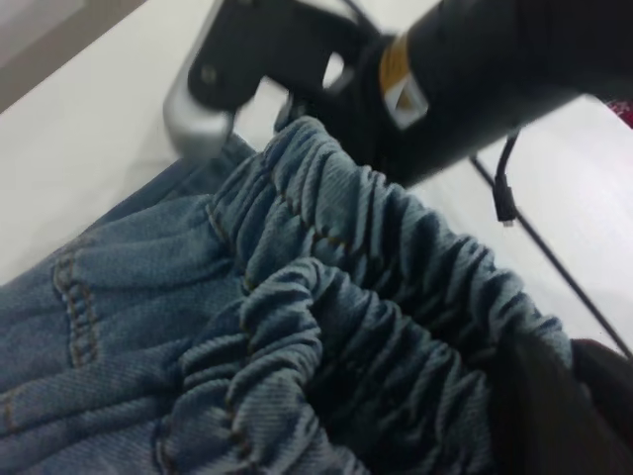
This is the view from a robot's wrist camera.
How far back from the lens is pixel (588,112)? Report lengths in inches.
23 in
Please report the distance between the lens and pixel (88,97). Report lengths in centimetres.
37 cm
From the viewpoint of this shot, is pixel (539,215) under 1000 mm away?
yes
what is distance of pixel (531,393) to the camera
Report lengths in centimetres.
10 cm
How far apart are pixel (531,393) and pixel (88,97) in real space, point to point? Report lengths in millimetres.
343 mm
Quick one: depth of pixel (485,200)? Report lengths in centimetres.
48 cm
